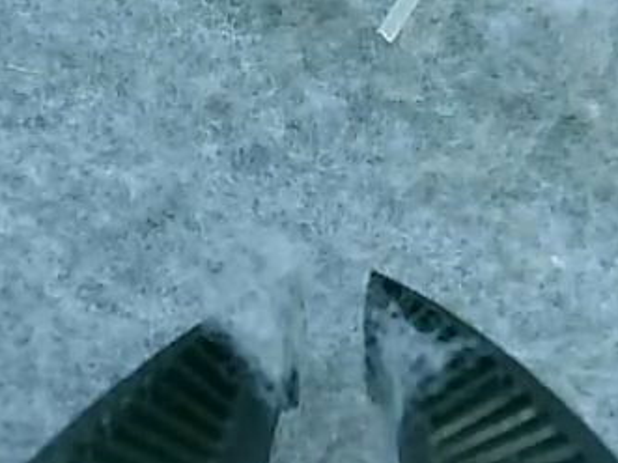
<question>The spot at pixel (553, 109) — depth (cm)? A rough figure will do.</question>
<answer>Approximately 13 centimetres.</answer>
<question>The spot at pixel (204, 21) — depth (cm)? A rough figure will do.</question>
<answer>Approximately 13 centimetres.</answer>
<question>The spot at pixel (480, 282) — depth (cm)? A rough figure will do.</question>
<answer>Approximately 13 centimetres.</answer>
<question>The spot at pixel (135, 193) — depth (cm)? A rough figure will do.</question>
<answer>Approximately 13 centimetres.</answer>
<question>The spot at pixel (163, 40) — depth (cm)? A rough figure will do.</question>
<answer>Approximately 13 centimetres.</answer>
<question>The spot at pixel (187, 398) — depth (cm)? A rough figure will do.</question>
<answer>Approximately 11 centimetres.</answer>
